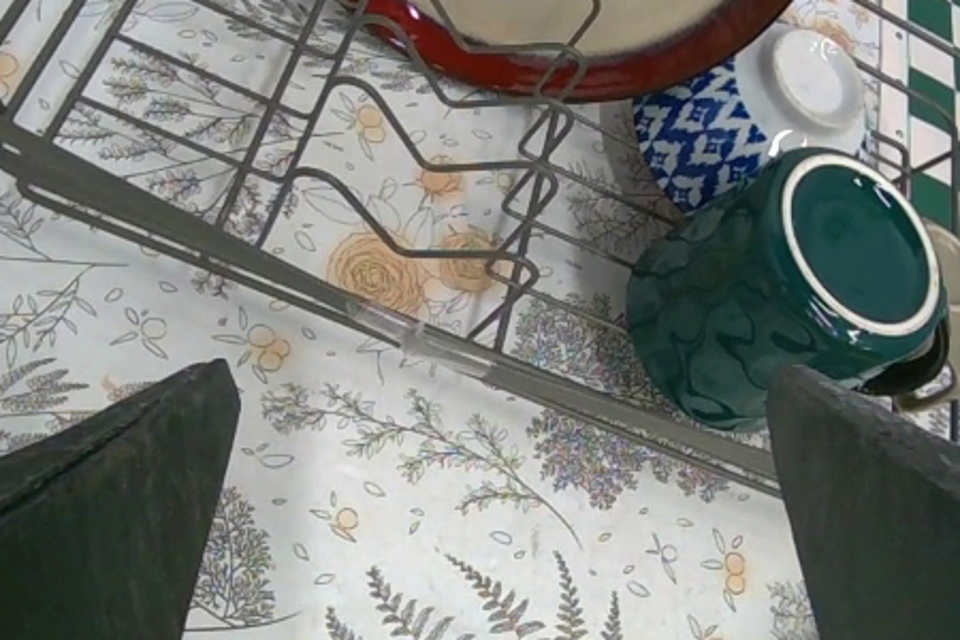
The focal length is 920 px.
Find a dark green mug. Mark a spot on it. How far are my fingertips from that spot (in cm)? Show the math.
Where the fingertips would meet: pixel (494, 386), depth ≈ 14.9 cm
Dark green mug: pixel (788, 280), depth ≈ 29.8 cm
Ahead = object depth - fingertip depth = 29.8 - 14.9 = 14.9 cm
Right of the fingertips ≈ 9.3 cm
Down from the fingertips ≈ -1.5 cm
Straight-line distance = √(ahead² + right² + down²) = √(14.9² + 9.3² + (-1.5)²) = 17.6 cm
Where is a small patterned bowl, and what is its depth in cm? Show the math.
Pixel: (777, 101)
Edge pixels: (640, 149), (858, 75)
Apparent size = √((858 - 640)² + (149 - 75)²) = 230 px
Real size ≈ 10.0 cm
Depth = focal length · real size / apparent size = 920 · 10.0 / 230 = 40.0 cm
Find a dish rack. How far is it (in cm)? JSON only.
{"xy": [254, 163], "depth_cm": 35.6}
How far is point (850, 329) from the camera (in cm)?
29.7
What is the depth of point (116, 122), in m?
0.339
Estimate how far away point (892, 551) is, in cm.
10.1
